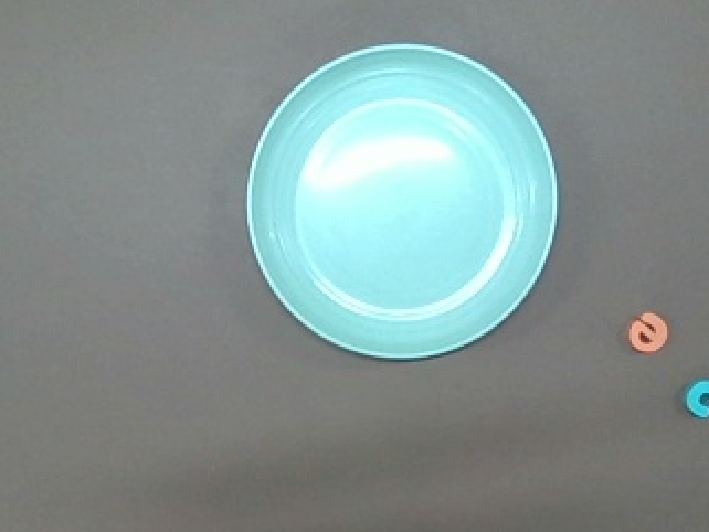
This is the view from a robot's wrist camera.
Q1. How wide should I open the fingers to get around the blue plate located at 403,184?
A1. 19.6cm.

